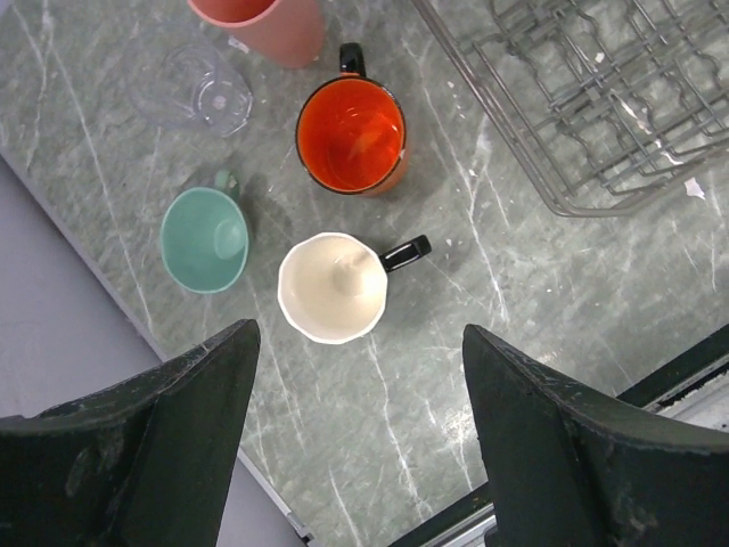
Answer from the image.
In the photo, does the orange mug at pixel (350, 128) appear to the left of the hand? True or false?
true
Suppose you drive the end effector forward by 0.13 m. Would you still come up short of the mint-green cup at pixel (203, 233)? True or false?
true
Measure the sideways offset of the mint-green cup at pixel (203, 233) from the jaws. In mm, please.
164 mm left
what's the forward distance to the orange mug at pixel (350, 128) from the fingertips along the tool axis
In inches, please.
11.4 in
